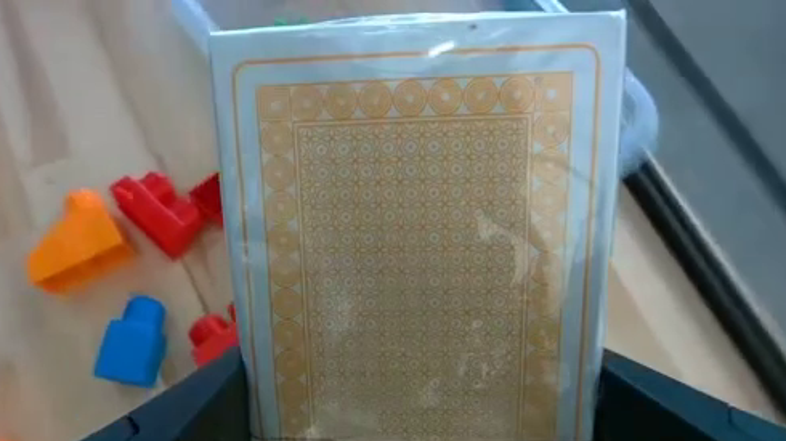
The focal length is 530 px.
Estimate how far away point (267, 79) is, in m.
0.086
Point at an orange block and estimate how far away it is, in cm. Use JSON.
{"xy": [82, 249], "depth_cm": 35.9}
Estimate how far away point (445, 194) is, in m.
0.087
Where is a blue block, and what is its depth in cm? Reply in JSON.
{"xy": [132, 350], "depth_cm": 34.1}
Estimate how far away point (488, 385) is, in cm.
9.3
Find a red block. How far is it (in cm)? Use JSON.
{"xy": [164, 214], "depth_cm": 37.1}
